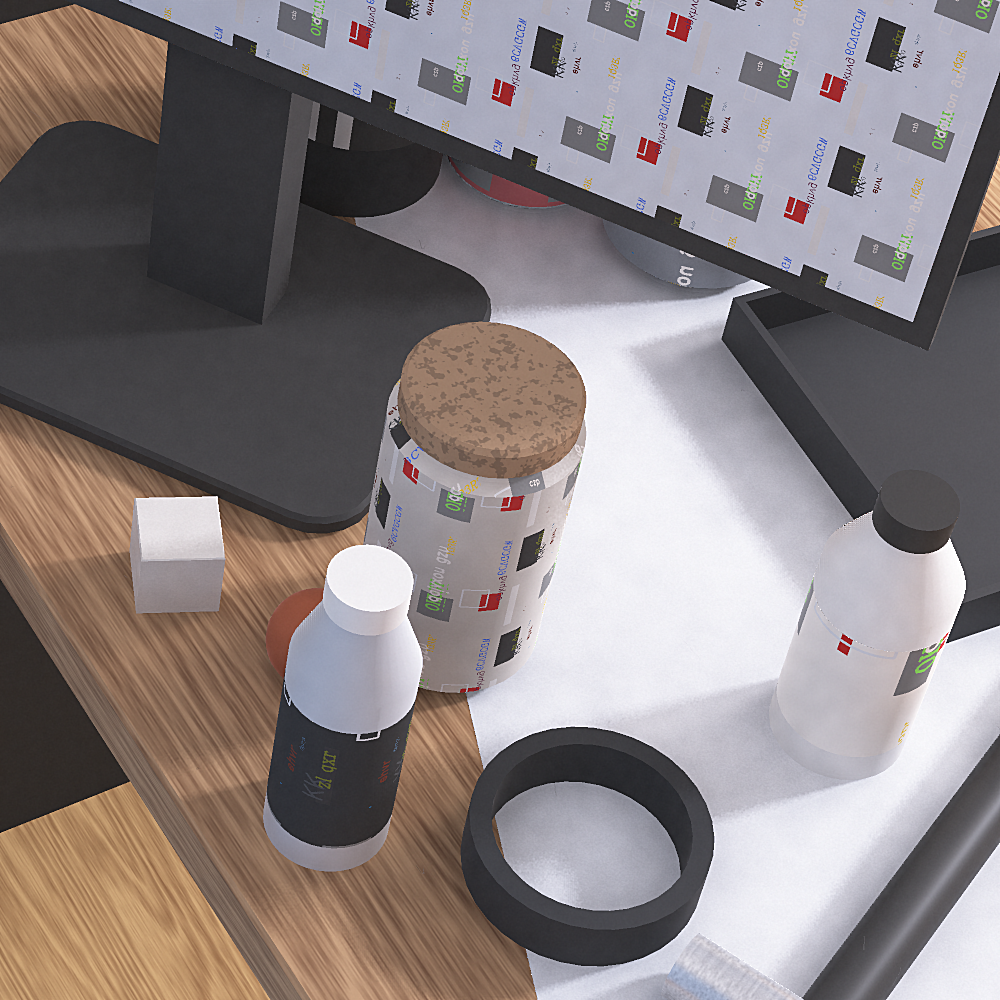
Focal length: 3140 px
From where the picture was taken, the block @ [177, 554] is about 47.8 inches away.
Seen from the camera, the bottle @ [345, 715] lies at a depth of 43.2 inches.
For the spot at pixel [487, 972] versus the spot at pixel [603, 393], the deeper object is the spot at pixel [603, 393].
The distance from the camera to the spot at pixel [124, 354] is 51.7 inches.
